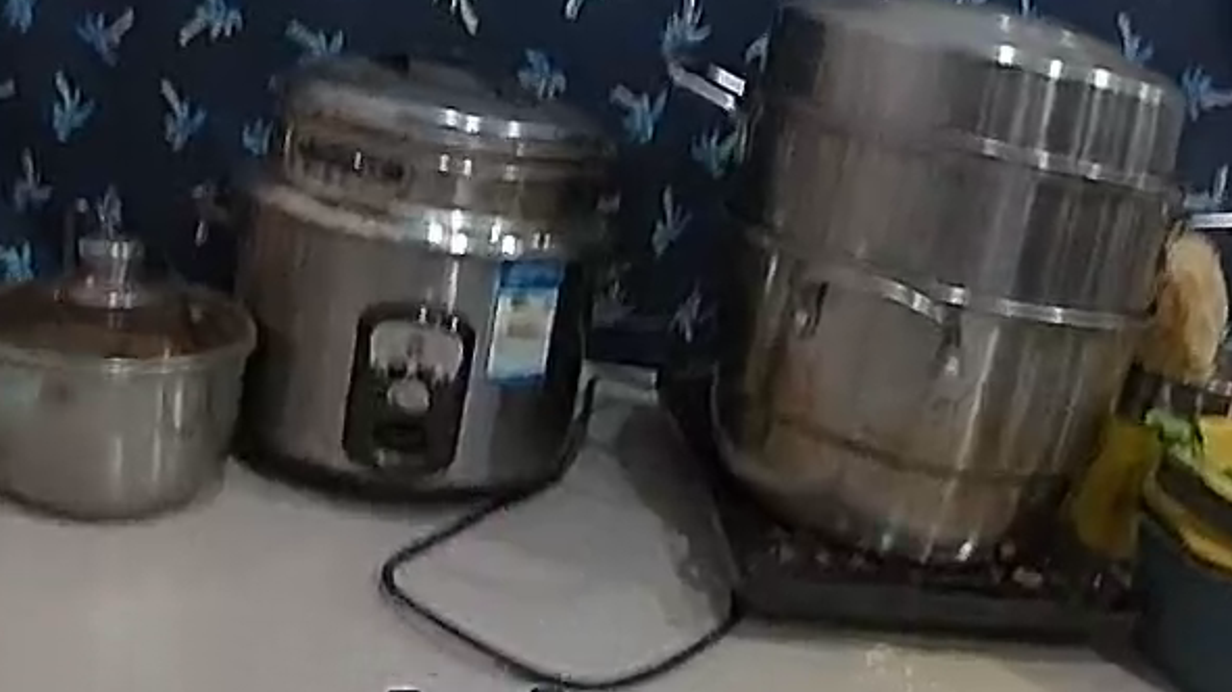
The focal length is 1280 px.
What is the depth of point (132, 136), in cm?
104.8
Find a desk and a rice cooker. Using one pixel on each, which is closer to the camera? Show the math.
Desk: at (161, 688), depth ≈ 60.3 cm
Rice cooker: at (422, 313), depth ≈ 77.0 cm
Compare the depths: 60.3 < 77.0
Answer: desk
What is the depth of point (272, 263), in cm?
80.1
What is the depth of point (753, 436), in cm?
79.4
